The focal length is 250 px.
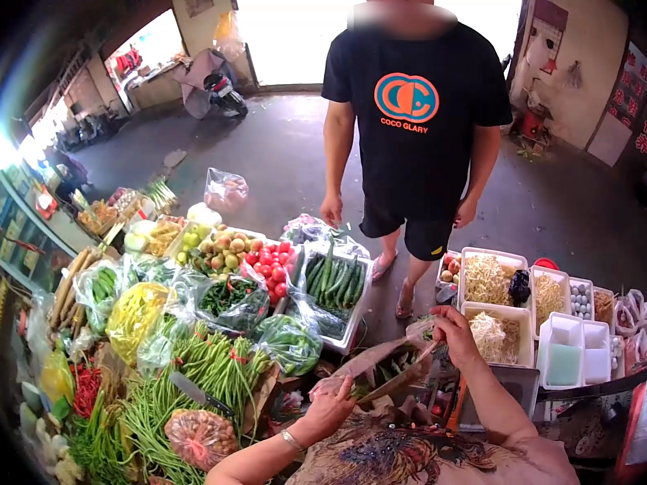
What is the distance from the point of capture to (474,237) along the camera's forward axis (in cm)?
162.7

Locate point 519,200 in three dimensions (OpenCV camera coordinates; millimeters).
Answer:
(1768, -393, 1711)

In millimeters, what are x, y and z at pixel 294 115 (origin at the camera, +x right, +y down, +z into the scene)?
(-377, -1532, 2719)

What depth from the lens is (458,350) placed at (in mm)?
371

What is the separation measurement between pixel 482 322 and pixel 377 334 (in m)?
0.747

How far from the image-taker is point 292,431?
0.349m

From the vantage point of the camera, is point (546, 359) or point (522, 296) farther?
point (522, 296)

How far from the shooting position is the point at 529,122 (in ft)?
6.028

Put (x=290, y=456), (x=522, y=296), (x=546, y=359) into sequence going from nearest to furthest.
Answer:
1. (x=290, y=456)
2. (x=546, y=359)
3. (x=522, y=296)

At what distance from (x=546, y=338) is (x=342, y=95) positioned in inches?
46.00

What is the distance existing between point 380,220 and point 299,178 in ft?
4.296

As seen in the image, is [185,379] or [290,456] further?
[185,379]

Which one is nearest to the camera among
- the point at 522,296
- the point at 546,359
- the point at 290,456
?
the point at 290,456

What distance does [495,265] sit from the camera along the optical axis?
947mm

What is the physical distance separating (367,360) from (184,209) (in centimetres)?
233.7

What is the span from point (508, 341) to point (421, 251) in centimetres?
60.3

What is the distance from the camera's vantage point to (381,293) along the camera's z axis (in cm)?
155.0

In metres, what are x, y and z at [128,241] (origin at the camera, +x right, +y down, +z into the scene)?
(-1.511, -0.012, 1.486)

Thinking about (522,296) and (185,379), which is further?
(522,296)

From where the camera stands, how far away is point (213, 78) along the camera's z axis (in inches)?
103.03

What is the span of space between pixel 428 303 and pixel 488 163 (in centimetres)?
106.3

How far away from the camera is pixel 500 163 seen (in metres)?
1.859

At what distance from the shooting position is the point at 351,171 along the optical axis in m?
1.795
